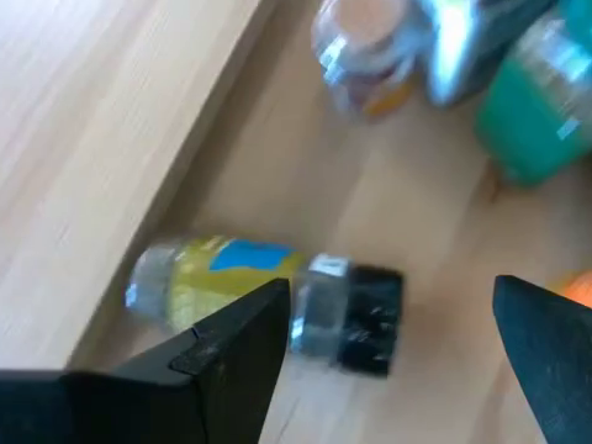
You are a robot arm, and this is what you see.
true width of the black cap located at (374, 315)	1.9 cm
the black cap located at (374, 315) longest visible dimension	3.7 cm
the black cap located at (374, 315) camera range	13.9 cm
